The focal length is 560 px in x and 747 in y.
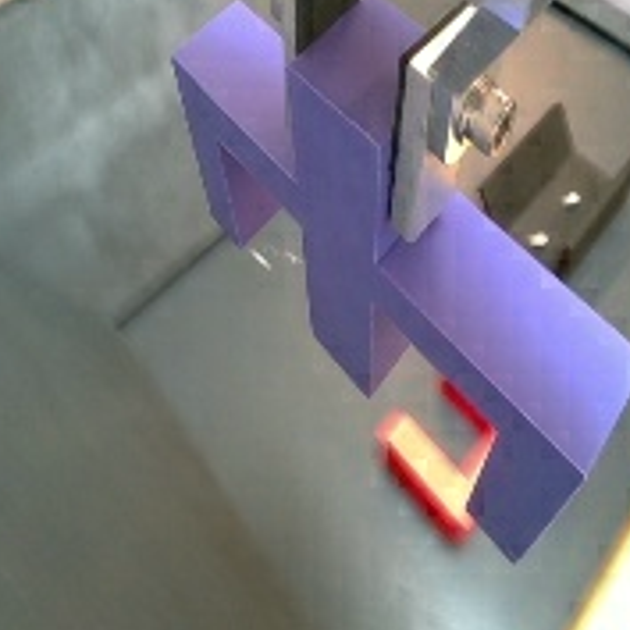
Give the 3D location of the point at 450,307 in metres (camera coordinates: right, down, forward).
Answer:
(0.038, -0.002, 0.156)

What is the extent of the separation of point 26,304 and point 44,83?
0.428 ft

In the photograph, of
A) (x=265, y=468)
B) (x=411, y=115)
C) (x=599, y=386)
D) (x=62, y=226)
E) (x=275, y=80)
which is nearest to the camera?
(x=411, y=115)

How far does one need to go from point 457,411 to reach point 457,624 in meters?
0.111

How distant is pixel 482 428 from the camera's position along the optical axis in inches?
15.99

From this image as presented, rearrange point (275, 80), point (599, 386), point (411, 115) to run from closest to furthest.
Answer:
point (411, 115)
point (599, 386)
point (275, 80)

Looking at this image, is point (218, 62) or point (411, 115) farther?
point (218, 62)

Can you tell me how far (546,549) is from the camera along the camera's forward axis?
0.369m

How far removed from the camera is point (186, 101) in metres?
0.216

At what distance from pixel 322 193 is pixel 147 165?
0.336 m

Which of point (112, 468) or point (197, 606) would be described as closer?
point (197, 606)

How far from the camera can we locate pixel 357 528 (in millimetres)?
384

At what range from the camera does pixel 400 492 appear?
39.2 centimetres

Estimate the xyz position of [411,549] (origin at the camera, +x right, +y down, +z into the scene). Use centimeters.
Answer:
(6.4, 11.6, 37.5)

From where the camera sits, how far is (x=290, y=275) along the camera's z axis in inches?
18.75

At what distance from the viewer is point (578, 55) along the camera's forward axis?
582mm

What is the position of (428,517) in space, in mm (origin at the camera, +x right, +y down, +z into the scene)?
(78, 103, 383)

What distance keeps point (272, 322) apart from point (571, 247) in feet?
0.780

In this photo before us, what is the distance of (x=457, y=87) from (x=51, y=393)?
0.322 m

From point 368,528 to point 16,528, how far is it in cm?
21.2

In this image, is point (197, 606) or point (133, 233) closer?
point (197, 606)

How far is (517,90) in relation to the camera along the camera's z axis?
56.1cm

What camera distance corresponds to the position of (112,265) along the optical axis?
457mm
